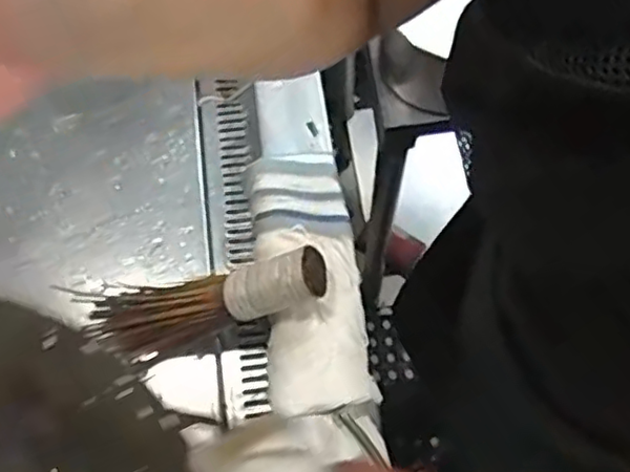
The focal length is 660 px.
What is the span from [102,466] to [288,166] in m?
0.338

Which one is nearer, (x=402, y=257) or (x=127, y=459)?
(x=127, y=459)

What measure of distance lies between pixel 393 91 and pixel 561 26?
51.7 cm

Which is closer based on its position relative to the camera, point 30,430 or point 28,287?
point 30,430

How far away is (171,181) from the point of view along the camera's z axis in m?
0.773

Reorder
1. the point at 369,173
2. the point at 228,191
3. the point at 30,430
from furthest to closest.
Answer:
the point at 369,173 > the point at 228,191 > the point at 30,430

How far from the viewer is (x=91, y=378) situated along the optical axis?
1.927ft

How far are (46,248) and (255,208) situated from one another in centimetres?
23.9

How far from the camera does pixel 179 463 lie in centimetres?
57.5

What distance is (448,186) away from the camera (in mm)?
1164

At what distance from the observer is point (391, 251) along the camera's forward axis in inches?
49.38

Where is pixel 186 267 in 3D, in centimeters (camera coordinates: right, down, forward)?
(-14.3, 3.6, 74.0)

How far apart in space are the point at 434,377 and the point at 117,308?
0.415m

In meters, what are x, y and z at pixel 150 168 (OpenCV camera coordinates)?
(-0.192, -0.079, 0.775)

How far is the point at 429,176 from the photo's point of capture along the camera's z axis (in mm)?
1178

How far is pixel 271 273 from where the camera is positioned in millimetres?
607

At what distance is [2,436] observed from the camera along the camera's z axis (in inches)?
21.38

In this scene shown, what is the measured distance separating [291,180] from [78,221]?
249 mm

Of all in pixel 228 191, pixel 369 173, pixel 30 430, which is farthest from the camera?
pixel 369 173

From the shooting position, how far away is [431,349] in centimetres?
85.7

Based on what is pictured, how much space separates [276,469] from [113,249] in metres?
0.450

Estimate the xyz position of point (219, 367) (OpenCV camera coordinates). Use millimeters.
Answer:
(-99, 138, 694)

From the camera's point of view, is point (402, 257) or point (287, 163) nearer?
point (287, 163)
